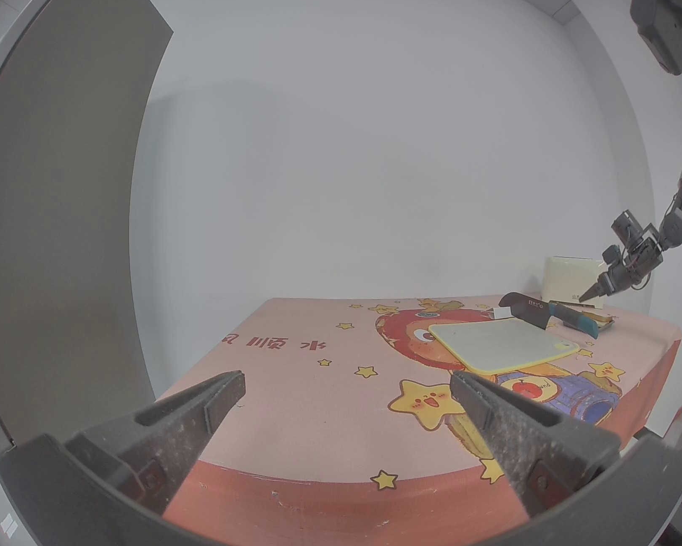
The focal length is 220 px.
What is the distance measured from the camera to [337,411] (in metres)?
0.21

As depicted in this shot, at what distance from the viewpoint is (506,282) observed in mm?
734

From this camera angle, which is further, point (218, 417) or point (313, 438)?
point (313, 438)

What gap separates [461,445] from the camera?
149mm

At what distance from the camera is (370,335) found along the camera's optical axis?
41.6cm

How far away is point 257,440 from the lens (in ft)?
0.53

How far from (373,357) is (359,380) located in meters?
0.07

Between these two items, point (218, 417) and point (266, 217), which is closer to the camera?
point (218, 417)

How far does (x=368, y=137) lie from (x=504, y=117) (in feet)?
2.05

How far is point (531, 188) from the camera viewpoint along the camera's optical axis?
2.305ft

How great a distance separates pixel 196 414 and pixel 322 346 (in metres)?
0.31

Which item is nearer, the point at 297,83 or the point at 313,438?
the point at 313,438

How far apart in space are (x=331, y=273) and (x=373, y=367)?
1.377 feet

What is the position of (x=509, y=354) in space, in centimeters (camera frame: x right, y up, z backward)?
(27.6, -13.4, -29.2)

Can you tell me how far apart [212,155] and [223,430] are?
0.79 m

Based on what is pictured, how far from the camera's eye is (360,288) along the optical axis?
700 millimetres

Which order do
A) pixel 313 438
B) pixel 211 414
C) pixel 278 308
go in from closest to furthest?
pixel 211 414 < pixel 313 438 < pixel 278 308

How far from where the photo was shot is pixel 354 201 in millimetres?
672

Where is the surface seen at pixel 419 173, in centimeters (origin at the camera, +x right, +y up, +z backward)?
(26.6, 33.5, -67.2)

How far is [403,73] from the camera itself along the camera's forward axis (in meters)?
0.62

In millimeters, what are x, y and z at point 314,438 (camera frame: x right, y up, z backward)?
(-24, -150, -170)

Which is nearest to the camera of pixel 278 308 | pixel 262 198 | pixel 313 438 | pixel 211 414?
pixel 211 414

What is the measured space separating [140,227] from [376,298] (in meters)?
0.91
